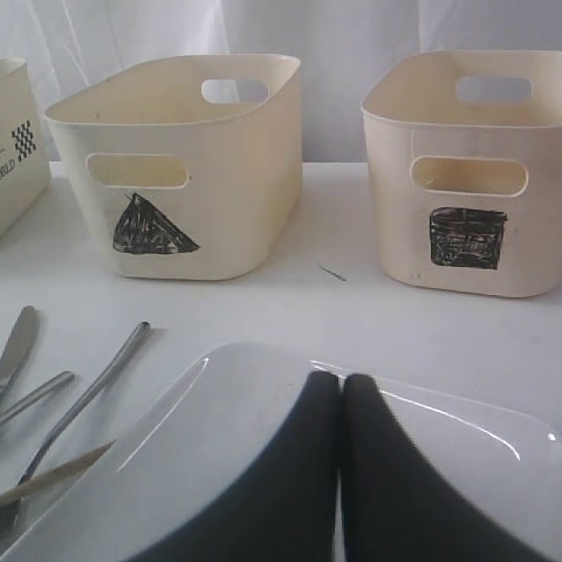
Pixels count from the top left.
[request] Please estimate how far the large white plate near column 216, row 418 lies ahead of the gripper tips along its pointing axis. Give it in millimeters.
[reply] Approx. 188 millimeters
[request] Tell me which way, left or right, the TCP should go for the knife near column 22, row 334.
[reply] Left
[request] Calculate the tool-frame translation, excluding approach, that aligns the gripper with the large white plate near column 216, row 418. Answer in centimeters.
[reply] Left: 7.1 centimeters, down: 13.4 centimeters
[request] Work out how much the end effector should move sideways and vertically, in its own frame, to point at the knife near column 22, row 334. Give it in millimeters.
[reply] Left: 229 millimeters, down: 127 millimeters
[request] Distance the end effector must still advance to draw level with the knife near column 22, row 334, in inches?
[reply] Approx. 11.2 inches
